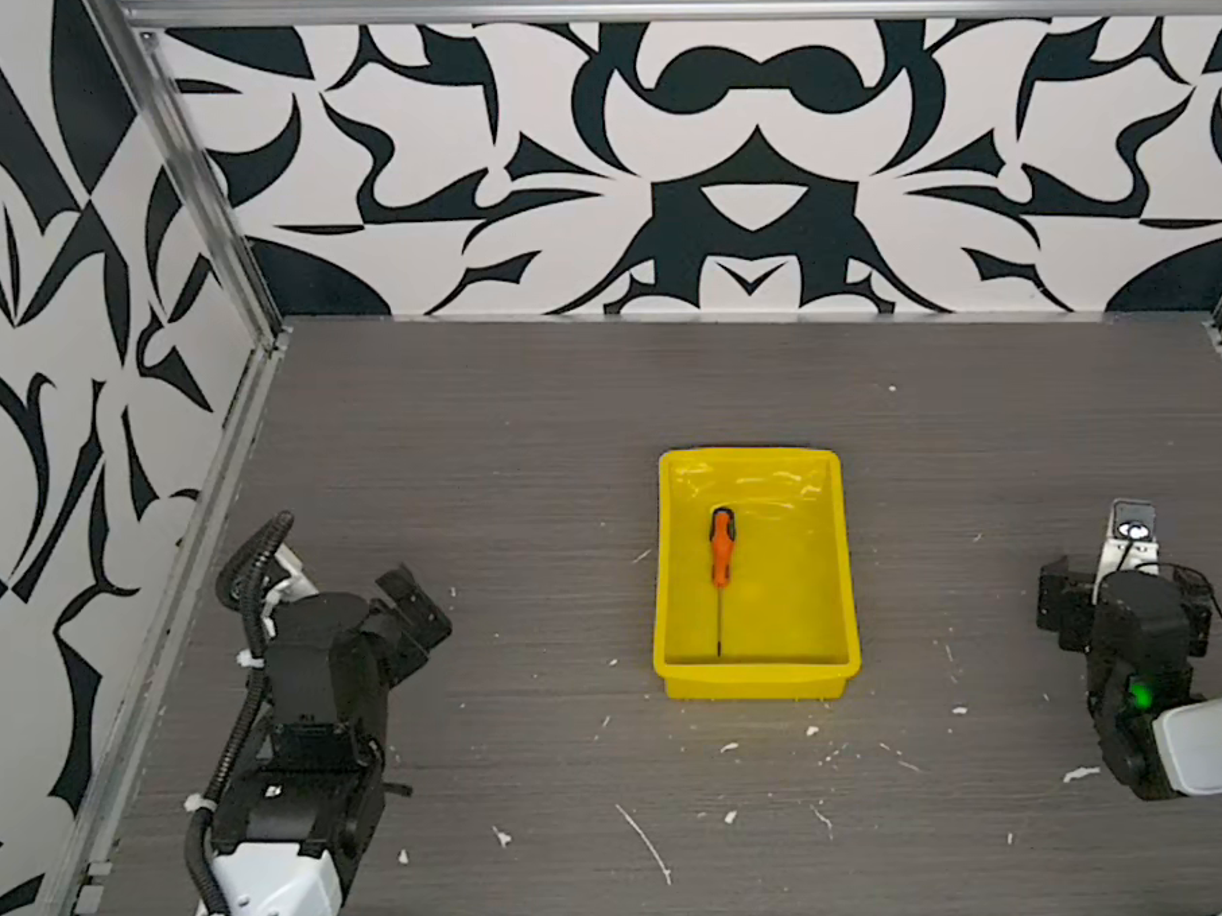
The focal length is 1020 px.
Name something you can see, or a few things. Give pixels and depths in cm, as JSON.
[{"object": "orange handled screwdriver", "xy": [721, 530], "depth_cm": 101.9}, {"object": "yellow plastic bin", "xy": [753, 590], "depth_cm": 99.6}]
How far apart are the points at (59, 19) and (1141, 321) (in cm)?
117.9
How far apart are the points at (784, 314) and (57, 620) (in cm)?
82.1
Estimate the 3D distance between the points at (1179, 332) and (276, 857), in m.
1.12
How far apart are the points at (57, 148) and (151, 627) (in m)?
0.47
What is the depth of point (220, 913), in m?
0.52
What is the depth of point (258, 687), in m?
0.61
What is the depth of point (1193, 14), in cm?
99.2
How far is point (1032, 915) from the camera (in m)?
0.82
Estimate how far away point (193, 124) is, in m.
1.07
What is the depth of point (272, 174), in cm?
111.8
